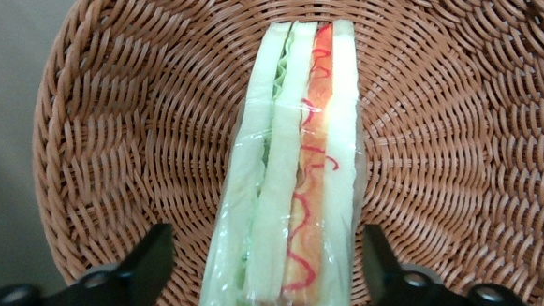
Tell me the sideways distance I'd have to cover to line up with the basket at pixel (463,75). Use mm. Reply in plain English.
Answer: The left-right offset of the basket at pixel (463,75) with respect to the end effector is 110 mm right.
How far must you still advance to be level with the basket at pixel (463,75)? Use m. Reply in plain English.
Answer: The approach-axis offset between the TCP and the basket at pixel (463,75) is 0.061 m.
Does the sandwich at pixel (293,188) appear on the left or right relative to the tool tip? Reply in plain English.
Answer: Relative to my fingers, the sandwich at pixel (293,188) is on my right.
